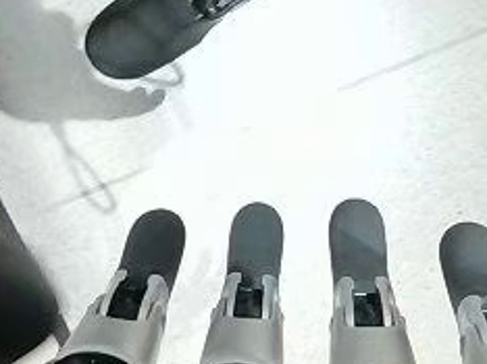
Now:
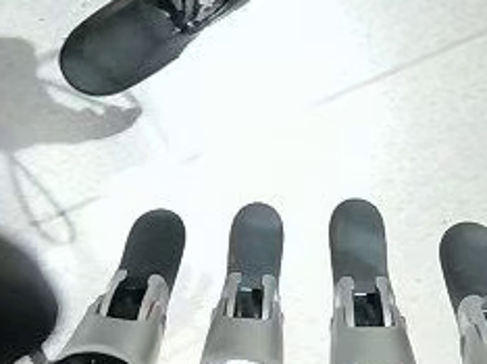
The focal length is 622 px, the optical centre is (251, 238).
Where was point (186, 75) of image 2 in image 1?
[210, 58]
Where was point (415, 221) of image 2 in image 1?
[430, 211]
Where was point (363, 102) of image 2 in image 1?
[384, 89]
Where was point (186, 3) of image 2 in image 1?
out of view
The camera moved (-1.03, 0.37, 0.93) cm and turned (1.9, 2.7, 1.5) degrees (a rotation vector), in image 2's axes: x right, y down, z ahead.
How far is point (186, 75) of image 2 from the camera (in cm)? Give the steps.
Same point in image 1: (210, 58)
Lens distortion: small
Without the rotation = (210, 58) rotated by (-1.9, -2.7, -1.5) degrees = (177, 81)
Parallax in x = 177 - 186 = -9 px, too small to triangulate
Depth by eye ≈ 52.1 cm
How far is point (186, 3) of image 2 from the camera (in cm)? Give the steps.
Same point in image 1: out of view, so can't triangulate
Depth by eye ≈ 44.7 cm
